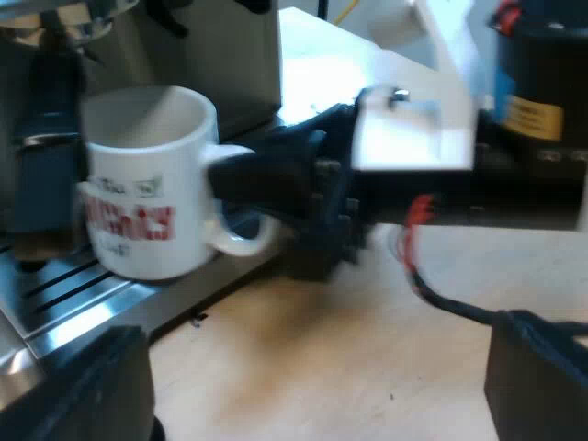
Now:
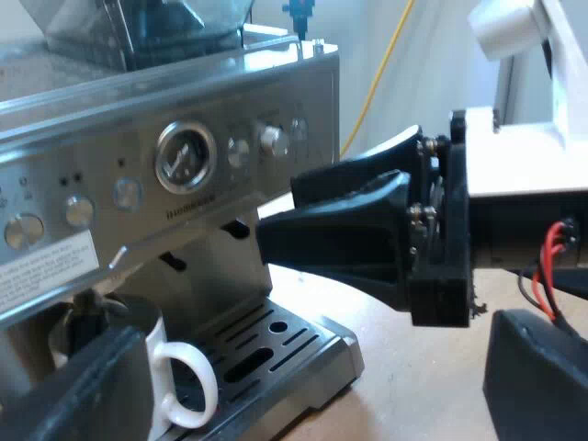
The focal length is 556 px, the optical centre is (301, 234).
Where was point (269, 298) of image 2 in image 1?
[276, 113]
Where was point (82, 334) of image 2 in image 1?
[44, 76]
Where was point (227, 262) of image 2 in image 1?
[232, 59]
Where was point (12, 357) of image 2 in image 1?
out of view
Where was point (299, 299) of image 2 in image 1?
hidden
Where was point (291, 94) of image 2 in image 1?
out of view
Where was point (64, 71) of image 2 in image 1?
out of view
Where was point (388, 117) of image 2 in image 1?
out of view
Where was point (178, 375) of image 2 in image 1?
hidden
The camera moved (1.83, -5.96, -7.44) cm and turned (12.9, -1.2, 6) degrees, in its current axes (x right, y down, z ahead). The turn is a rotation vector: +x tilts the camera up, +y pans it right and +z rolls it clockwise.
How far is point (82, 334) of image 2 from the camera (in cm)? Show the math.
In image 1: (44, 76)
Lens distortion: small
Corrected for the turn = (44, 76) rotated by (-12.9, 1.2, -6) degrees = (58, 231)
Disparity in y = 231 - 334 = -103 px
Pixels from centre = 231 - 234 = -3 px
Depth = (focal length × move down - pixels from centre × move ahead) / disparity = (556 × (-5.96) - (-3) × (-7.44)) / (-103) = (-3313.76 - 22.32) / (-103) = -3336.08 / (-103) = 32.4 cm
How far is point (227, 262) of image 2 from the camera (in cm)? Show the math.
In image 1: (232, 59)
Lens distortion: small
Corrected for the turn = (232, 59) rotated by (-12.9, 1.2, -6) degrees = (236, 197)
Disparity in y = 197 - 262 = -65 px
Pixels from centre = 197 - 234 = -37 px
Depth = (focal length × move down - pixels from centre × move ahead) / disparity = (556 × (-5.96) - (-37) × (-7.44)) / (-65) = (-3313.76 - 275.28) / (-65) = -3589.04 / (-65) = 55.2 cm
